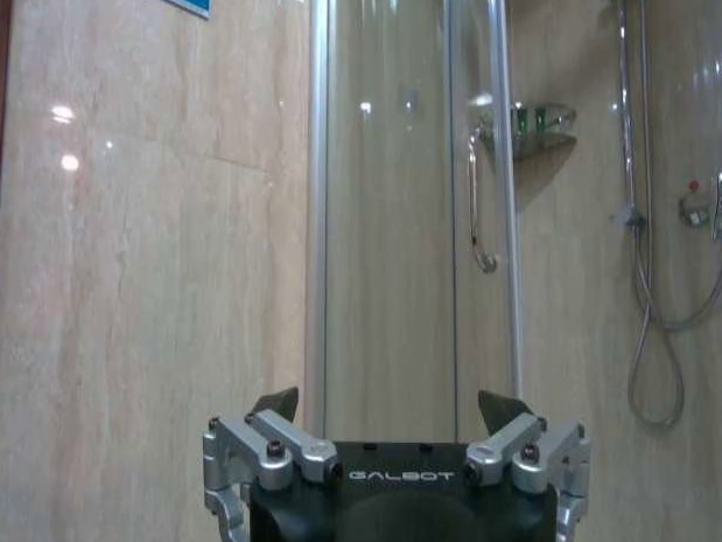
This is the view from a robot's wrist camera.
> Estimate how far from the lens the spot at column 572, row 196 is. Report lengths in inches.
45.6
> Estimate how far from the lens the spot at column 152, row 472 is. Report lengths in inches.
24.1
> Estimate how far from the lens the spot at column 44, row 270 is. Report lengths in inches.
21.9
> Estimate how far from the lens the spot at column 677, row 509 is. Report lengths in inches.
36.5
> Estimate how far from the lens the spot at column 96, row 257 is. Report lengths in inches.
23.3
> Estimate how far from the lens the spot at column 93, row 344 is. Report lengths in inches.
22.9
